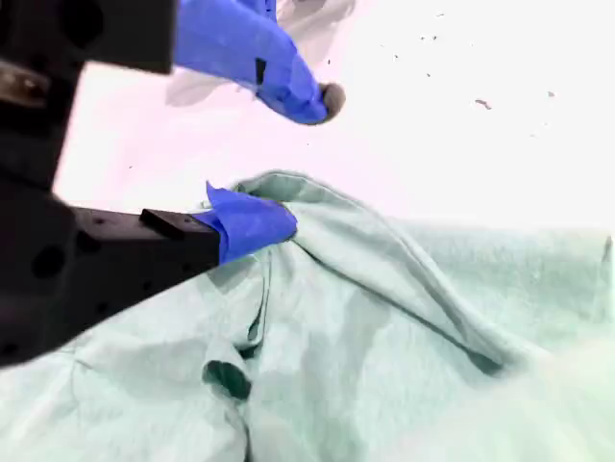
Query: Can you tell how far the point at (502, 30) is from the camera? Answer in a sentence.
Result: The estimated depth of the point at (502, 30) from the camera is 26.6 cm.
